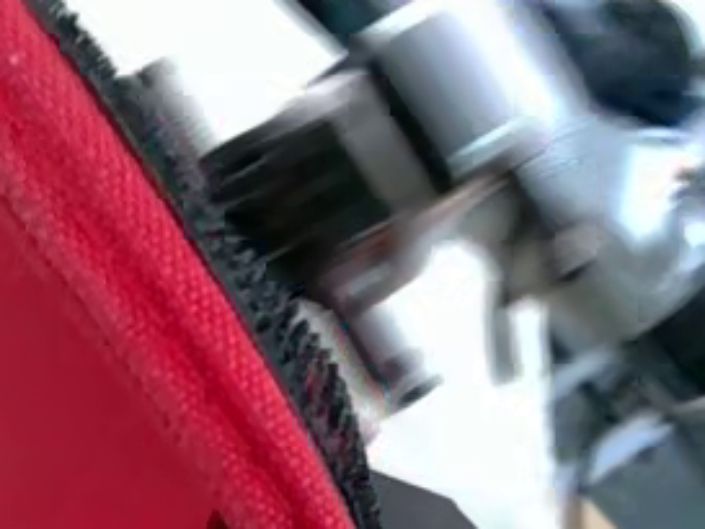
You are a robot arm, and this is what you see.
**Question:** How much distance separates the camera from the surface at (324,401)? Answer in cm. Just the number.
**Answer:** 7.0

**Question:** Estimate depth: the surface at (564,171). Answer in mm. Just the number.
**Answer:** 310

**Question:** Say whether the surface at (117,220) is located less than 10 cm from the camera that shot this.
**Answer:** yes

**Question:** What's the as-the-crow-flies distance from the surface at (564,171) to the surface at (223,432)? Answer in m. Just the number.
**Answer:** 0.262

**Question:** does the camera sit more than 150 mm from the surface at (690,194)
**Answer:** yes

